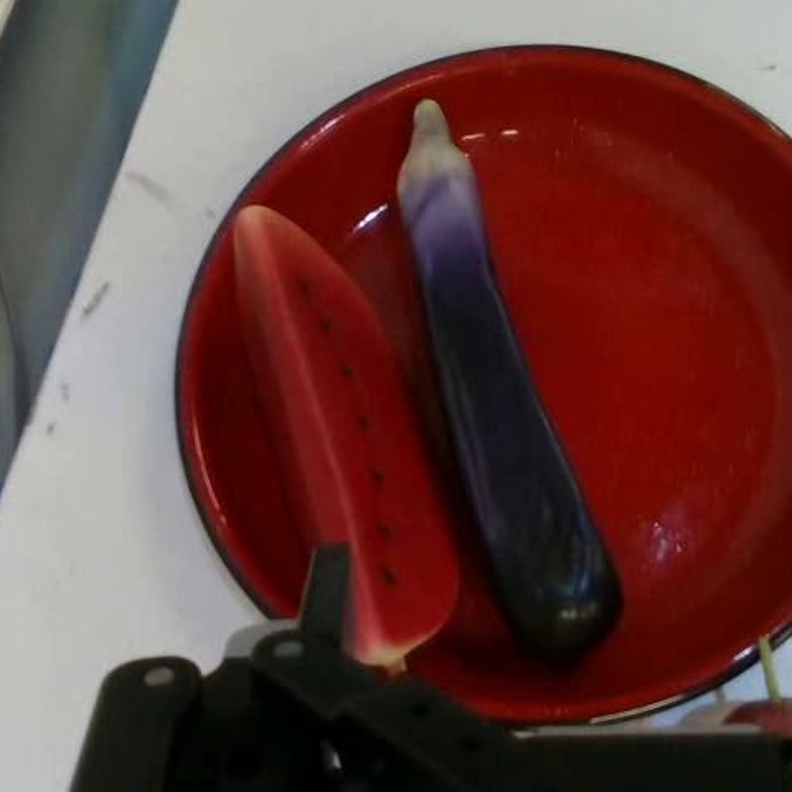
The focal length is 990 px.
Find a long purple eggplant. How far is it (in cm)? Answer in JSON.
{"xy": [556, 584], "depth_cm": 31.3}
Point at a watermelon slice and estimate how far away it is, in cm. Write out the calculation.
Location: (340, 413)
Edge pixels: (271, 209), (415, 645)
Size in pixels = sqrt((415 - 271)^2 + (645 - 209)^2) = 459 px
Real size: about 14.9 cm
Depth = focal length * real size / size in pixels = 990 * 14.9 / 459 = 32.1 cm
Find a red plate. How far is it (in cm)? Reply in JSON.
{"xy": [692, 279], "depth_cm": 37.8}
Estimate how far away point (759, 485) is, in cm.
34.7
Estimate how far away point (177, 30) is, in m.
0.453
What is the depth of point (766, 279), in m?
0.369
